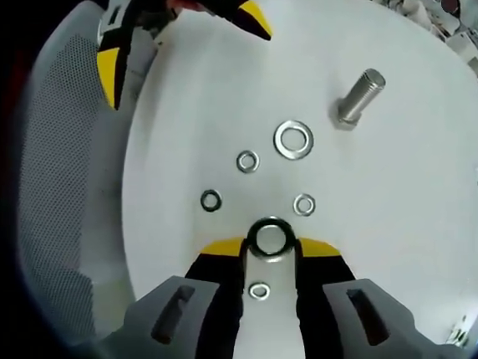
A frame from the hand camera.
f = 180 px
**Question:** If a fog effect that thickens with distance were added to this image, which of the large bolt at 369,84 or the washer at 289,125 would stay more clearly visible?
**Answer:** The large bolt

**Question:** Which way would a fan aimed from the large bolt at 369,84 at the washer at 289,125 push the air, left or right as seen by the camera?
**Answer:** Left

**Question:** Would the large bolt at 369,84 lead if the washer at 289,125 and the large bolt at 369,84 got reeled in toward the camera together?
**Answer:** Yes

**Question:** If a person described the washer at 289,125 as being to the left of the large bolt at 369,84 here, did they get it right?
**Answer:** Yes

